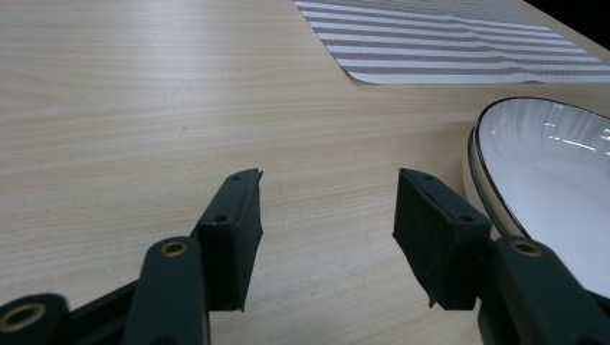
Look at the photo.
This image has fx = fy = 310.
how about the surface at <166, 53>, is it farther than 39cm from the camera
No.
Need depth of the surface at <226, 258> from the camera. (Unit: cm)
7.1
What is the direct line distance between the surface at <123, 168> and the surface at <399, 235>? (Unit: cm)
12.9
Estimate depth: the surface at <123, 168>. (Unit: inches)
5.9
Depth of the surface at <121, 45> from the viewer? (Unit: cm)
21.1
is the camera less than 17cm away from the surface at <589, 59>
No.
